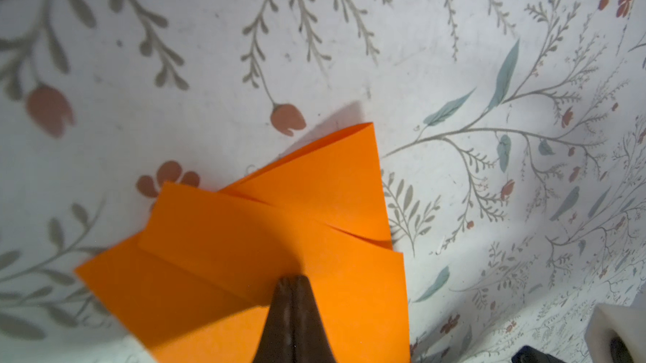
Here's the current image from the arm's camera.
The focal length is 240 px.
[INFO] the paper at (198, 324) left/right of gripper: Left.
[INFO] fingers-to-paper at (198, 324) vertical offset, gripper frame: Down 0.2cm.
